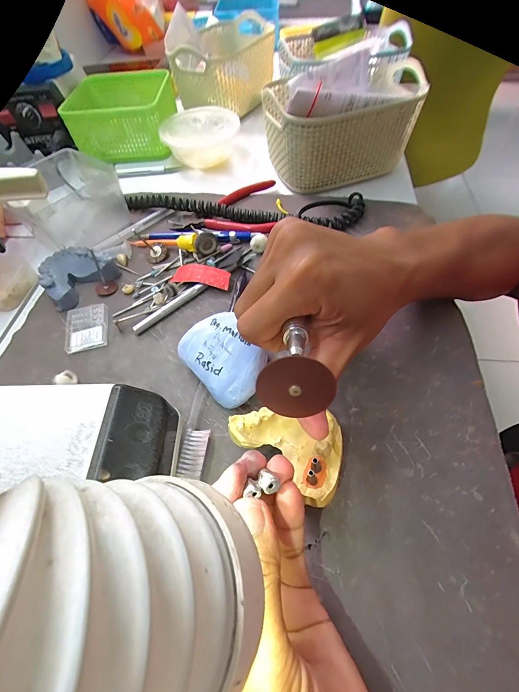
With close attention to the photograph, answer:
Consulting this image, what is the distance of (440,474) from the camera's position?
0.205m

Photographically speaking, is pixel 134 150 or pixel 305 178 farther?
pixel 134 150

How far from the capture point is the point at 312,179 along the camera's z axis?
14.19 inches

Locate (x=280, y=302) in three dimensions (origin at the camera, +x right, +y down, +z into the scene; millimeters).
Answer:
(11, -22, 156)

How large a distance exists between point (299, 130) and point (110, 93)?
1.168ft

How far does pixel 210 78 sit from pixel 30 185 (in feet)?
0.977

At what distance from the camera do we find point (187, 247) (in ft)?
1.066

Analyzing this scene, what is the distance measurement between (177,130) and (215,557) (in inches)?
18.78

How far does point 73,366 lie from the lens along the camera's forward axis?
10.39 inches

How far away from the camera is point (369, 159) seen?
1.190 ft

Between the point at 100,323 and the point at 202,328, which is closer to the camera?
the point at 202,328

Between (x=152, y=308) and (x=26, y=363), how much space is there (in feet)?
0.375

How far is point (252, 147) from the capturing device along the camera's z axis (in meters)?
0.469

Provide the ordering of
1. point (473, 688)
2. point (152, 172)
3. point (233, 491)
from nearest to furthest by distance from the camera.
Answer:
point (233, 491), point (473, 688), point (152, 172)

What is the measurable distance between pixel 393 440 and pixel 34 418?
0.726 feet

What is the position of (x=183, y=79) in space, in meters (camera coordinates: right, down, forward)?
(-0.110, -0.385, 0.455)

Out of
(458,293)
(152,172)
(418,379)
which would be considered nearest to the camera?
(418,379)

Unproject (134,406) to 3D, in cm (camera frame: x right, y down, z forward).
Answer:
(-6.9, 3.4, 17.5)

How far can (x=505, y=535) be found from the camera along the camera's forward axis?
185 millimetres

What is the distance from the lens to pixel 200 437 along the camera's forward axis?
0.711ft

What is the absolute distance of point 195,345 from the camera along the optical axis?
23.4 cm

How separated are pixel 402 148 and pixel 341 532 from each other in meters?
0.416

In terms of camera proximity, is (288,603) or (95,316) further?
(95,316)
